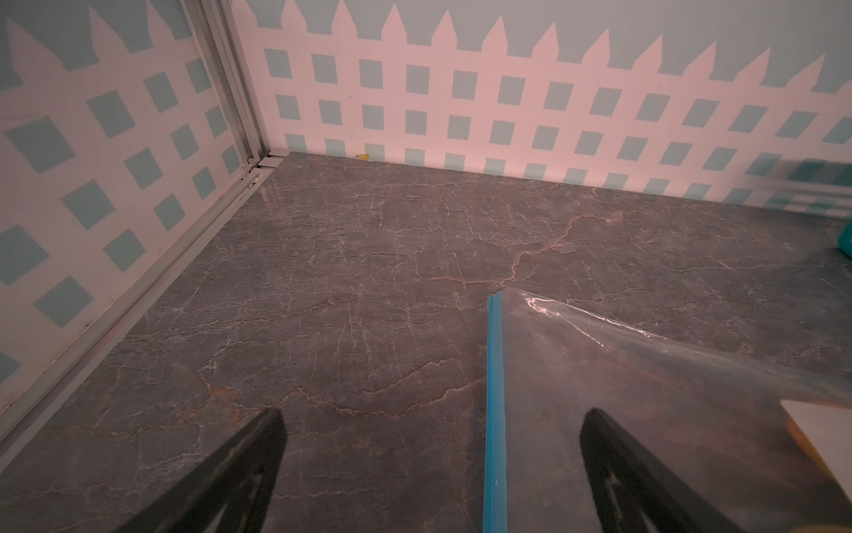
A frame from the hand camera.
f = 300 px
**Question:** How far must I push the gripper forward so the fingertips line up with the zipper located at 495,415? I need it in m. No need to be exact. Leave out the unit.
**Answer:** 0.06

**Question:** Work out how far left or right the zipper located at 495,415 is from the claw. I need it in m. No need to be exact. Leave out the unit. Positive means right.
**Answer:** 0.04

